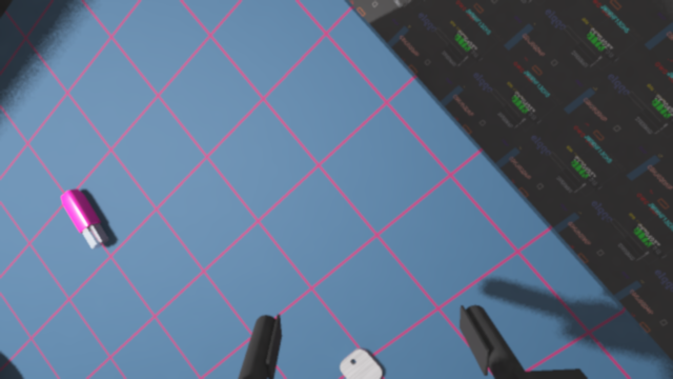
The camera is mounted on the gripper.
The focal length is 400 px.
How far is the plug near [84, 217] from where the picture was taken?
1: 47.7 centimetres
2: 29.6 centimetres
2
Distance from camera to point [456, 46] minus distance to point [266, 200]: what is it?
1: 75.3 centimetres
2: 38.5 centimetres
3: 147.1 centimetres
1
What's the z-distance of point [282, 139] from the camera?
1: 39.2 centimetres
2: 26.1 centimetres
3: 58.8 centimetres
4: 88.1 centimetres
2
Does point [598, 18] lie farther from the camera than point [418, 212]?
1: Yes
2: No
1
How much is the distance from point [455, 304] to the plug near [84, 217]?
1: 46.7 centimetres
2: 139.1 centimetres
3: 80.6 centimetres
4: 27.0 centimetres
4
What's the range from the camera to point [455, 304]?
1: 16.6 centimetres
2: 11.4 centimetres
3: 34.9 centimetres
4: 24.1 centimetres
4
